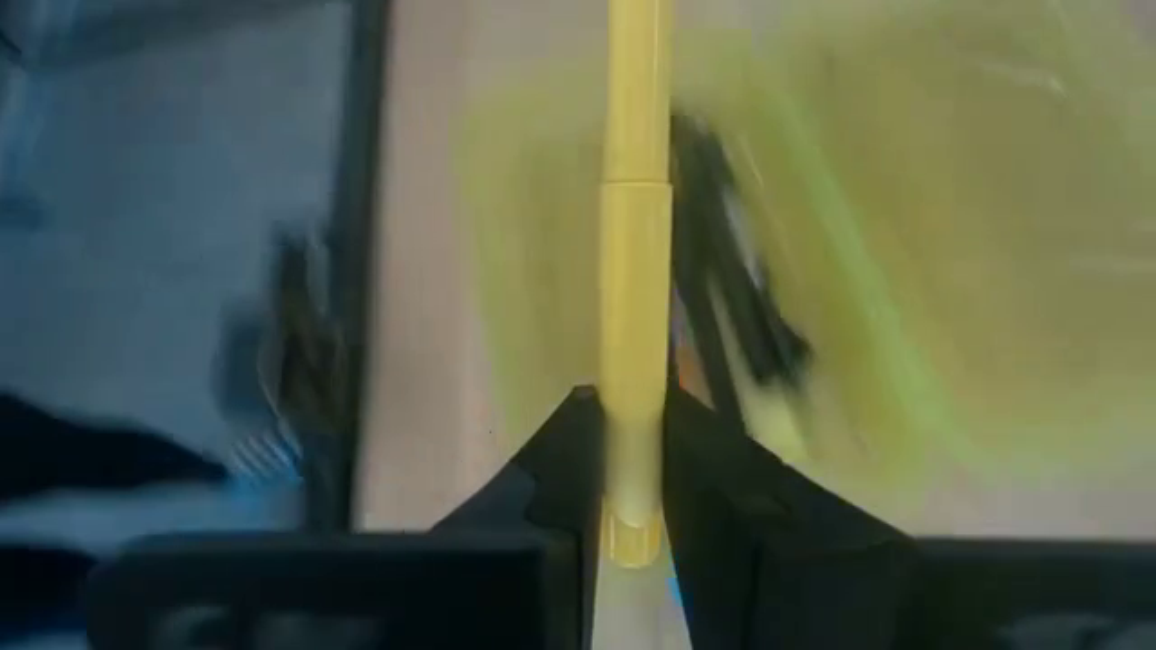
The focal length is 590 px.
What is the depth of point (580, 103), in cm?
29.2
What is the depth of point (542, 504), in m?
0.06
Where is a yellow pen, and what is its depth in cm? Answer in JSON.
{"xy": [633, 235], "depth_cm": 8.9}
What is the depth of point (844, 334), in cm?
23.3
